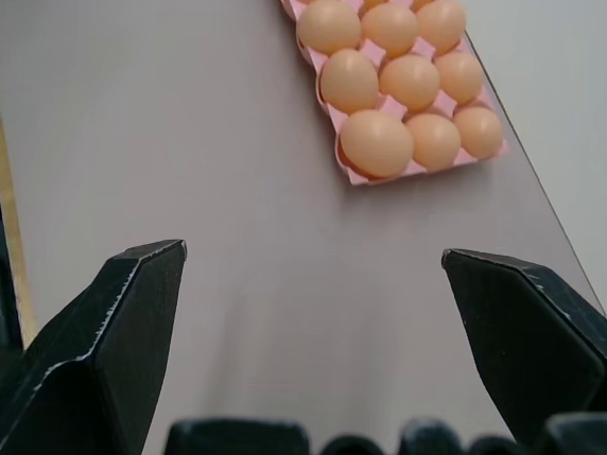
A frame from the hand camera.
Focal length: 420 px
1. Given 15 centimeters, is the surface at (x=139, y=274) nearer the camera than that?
yep
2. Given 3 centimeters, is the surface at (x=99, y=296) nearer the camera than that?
nope
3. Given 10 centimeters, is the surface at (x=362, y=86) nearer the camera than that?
nope
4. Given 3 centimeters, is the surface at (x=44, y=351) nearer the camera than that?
nope
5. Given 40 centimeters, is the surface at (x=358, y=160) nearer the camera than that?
yep
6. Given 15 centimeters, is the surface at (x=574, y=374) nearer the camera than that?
yep
